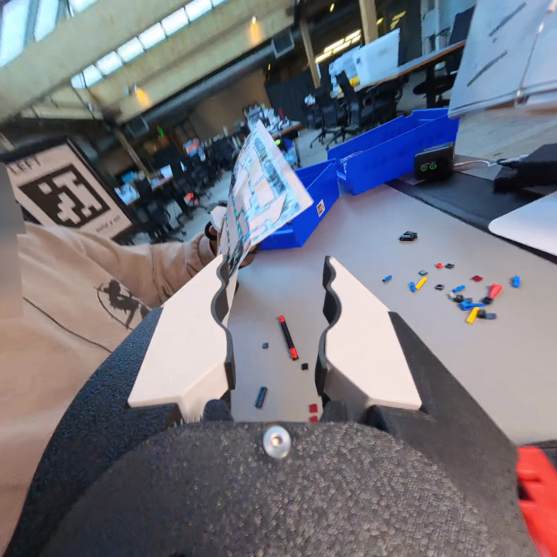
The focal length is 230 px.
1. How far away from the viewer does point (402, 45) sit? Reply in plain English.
The camera sees point (402, 45) at a depth of 363.2 cm.
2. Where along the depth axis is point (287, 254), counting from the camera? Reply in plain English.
Point (287, 254) is at a depth of 55.0 cm.
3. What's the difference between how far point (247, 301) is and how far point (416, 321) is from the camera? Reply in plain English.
The offset in depth of point (247, 301) relative to point (416, 321) is 18.1 cm.
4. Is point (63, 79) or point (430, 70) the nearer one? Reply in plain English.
Looking at point (63, 79) and point (430, 70), the camera sits closer to point (430, 70).
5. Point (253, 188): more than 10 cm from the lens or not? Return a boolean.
true
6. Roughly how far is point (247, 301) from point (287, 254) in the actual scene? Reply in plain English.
From point (247, 301) to point (287, 254) it is 15.8 cm.
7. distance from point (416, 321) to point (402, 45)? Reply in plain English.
Between point (416, 321) and point (402, 45), the distance is 527.1 cm.
